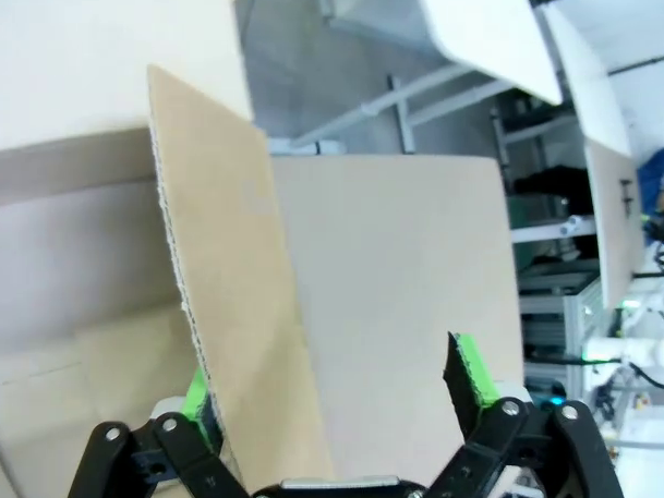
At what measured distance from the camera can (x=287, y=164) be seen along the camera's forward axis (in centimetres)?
31.2

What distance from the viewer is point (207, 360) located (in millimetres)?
109

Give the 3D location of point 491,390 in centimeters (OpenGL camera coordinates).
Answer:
(4.6, -4.0, -10.3)

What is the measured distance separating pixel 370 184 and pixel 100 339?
9.98 inches

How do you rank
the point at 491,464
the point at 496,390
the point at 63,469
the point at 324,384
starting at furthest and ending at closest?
1. the point at 324,384
2. the point at 63,469
3. the point at 496,390
4. the point at 491,464

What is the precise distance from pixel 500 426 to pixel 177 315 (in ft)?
0.74

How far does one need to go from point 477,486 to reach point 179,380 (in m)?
0.23

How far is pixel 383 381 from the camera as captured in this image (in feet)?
1.10

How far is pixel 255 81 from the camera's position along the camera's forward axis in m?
1.12

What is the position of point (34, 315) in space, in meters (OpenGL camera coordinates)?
(-0.193, -0.042, -0.206)

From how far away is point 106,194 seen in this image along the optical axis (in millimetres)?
242

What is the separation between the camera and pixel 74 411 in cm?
20.9

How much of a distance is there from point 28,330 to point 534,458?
0.28 meters

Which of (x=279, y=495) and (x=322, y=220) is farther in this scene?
(x=322, y=220)

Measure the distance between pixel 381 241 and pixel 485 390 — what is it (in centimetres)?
25.2

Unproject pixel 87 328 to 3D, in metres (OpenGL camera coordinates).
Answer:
(-0.159, -0.051, -0.223)

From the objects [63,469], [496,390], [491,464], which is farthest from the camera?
[63,469]

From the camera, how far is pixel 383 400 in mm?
333

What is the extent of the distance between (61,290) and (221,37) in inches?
7.71

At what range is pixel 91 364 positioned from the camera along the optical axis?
220 mm

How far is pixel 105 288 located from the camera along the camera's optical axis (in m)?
0.23

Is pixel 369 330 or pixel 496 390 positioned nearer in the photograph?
pixel 496 390

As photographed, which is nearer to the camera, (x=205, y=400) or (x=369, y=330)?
(x=205, y=400)
